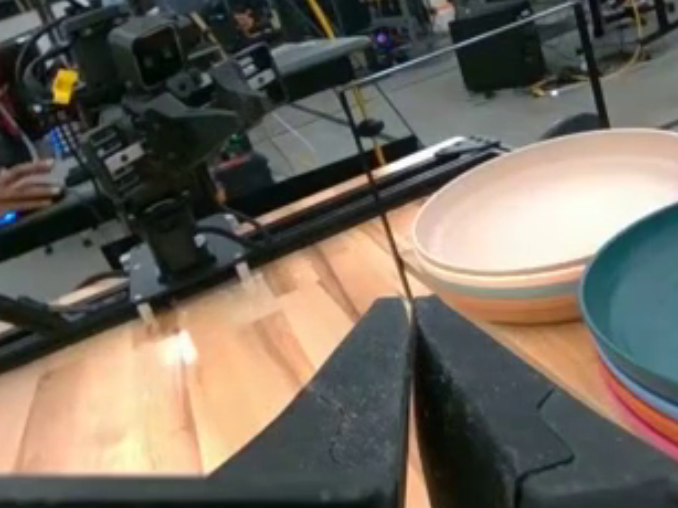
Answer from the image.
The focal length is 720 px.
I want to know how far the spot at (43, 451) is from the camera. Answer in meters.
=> Its depth is about 0.548 meters.
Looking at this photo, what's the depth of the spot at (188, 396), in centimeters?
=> Around 55.7 centimeters.
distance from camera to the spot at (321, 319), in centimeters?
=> About 60.2 centimeters from the camera.
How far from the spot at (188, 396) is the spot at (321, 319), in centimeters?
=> Looks like 12.3 centimeters.
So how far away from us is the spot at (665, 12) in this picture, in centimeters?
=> Its depth is about 418.6 centimeters.
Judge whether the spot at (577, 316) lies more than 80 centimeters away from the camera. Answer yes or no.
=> No.
